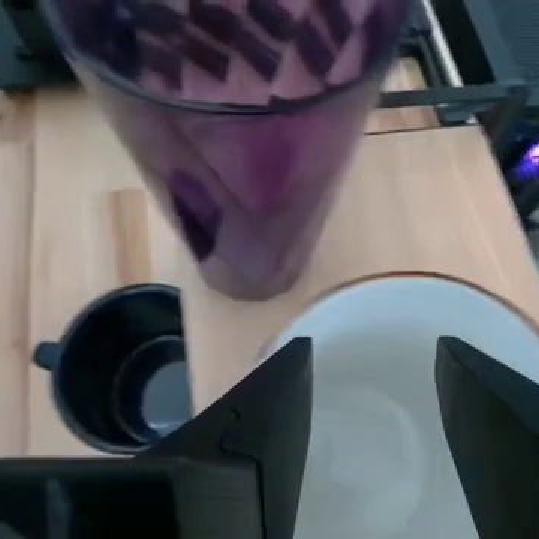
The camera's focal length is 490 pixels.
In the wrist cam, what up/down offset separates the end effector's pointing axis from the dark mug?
131 millimetres down
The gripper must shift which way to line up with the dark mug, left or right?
left
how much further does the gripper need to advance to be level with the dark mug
210 millimetres
